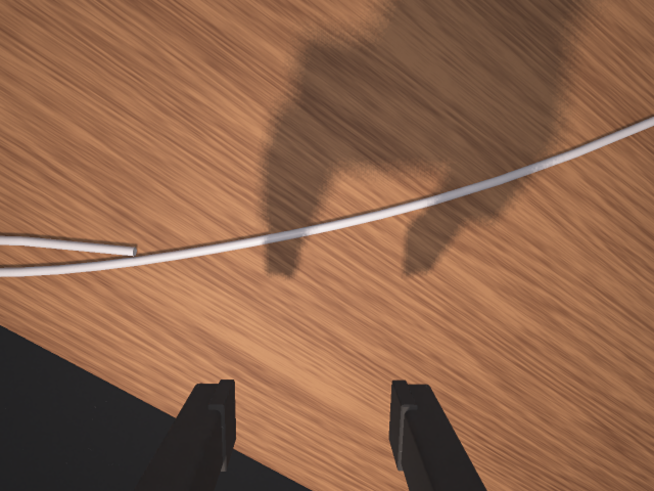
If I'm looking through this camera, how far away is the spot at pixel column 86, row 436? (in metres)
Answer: 1.098 metres
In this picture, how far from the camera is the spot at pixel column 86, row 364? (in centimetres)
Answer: 22.1 centimetres
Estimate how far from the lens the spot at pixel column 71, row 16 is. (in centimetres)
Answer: 18.8 centimetres
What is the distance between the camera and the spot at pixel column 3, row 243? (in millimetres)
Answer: 201 millimetres
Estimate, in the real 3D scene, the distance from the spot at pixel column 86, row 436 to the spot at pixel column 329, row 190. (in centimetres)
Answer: 129.1 centimetres
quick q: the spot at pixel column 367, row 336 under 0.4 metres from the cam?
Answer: Yes
